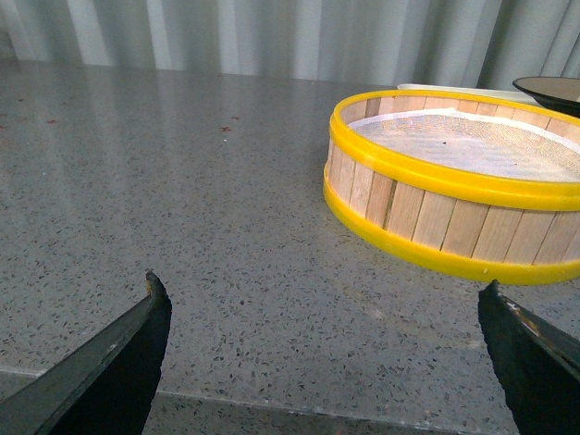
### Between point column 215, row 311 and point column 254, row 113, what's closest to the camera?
point column 215, row 311

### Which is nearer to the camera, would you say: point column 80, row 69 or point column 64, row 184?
point column 64, row 184

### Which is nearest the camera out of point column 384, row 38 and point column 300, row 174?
point column 300, row 174

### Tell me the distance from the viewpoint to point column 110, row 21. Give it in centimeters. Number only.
73

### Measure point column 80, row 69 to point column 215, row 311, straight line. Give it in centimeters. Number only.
76

